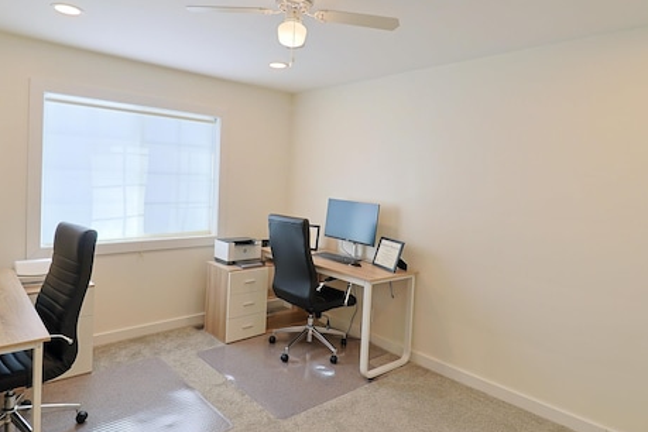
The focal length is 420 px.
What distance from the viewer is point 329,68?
3445mm

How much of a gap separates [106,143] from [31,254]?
3.37 feet

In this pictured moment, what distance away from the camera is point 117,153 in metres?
3.51

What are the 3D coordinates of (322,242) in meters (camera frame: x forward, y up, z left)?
(4.27, -0.25, 0.02)

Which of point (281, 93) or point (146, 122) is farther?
point (281, 93)

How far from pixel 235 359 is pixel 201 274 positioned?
38.7 inches

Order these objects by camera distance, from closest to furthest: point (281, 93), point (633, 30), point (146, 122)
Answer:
point (633, 30)
point (146, 122)
point (281, 93)

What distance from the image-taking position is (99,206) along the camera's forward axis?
3.47m

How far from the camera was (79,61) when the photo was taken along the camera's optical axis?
3.10m

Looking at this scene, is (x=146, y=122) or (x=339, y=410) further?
(x=146, y=122)

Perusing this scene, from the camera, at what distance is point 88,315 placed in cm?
296

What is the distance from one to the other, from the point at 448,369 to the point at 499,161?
5.26 feet

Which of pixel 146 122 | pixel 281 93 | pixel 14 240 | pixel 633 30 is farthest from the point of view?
pixel 281 93

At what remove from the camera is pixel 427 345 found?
11.5 feet

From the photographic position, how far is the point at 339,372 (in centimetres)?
332

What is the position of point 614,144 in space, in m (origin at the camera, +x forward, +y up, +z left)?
(2.53, 0.42, -1.68)

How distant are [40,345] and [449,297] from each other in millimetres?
2674

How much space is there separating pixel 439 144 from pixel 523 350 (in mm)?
1555

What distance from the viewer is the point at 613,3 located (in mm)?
2079

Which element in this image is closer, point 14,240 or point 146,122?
point 14,240

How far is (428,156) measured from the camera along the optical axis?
3423 mm

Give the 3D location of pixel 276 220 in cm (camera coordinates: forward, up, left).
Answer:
(346, -3, 40)

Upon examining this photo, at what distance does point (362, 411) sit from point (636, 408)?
1.53 m
